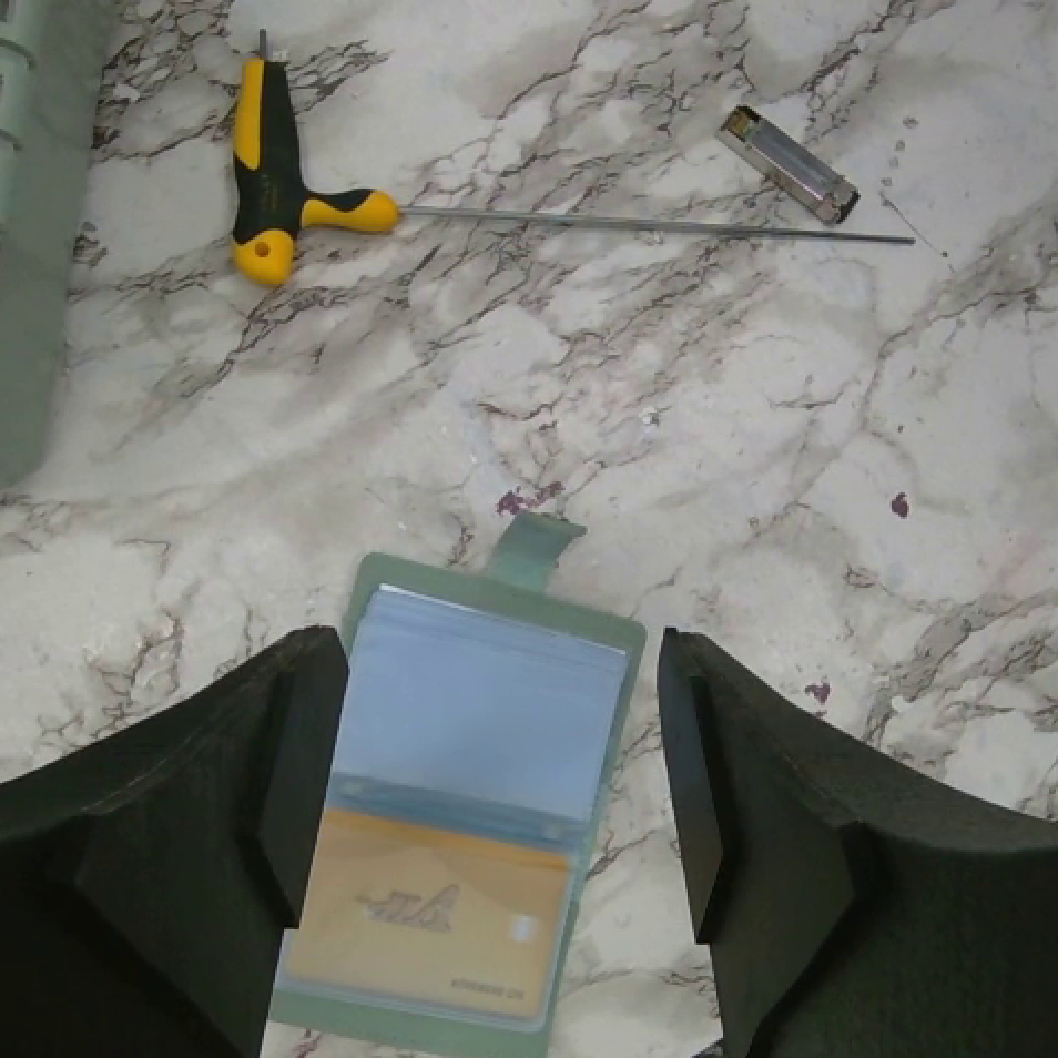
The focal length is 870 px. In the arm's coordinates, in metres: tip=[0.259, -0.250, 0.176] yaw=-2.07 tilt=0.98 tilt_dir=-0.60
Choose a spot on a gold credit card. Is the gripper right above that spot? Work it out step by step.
Gold credit card: at (424, 914)
Where the gripper would land: (450, 641)
Error right in the image ≈ -0.008 m
Error up in the image ≈ -0.091 m
Image right, in the arm's axes = (cos(yaw), sin(yaw)) = (cos(-2.07), sin(-2.07)) = (-0.479, -0.878)
Image up, in the arm's axes = (-sin(yaw), cos(yaw)) = (0.878, -0.479)
Move = error right × image right + error up × image up = -0.008 × (-0.479, -0.878) + (-0.091) × (0.878, -0.479) = (-0.076, 0.051) m
Target = tip + move = (0.259, -0.250) + (-0.076, 0.051) = (0.183, -0.199) m
Length of the move = √((-0.076)² + 0.051²) = 0.092 m
Lined up (within 0.02 m)? 0.092 ≥ 0.02, so no
